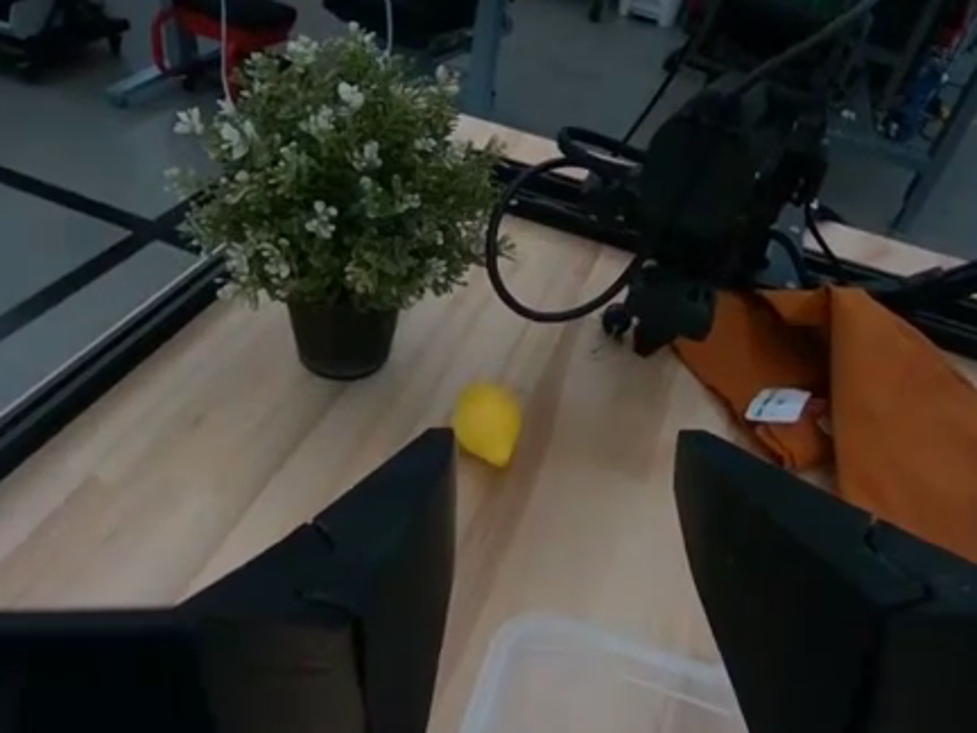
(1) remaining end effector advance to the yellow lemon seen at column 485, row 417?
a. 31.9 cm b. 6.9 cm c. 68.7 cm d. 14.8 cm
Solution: a
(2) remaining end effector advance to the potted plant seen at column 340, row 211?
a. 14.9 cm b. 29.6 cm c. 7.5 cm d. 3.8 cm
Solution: b
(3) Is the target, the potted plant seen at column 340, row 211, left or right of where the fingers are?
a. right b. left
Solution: b
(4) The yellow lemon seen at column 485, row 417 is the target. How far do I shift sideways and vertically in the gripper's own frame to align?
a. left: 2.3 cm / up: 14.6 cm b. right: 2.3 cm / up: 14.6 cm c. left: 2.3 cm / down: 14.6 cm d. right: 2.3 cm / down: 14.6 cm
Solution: c
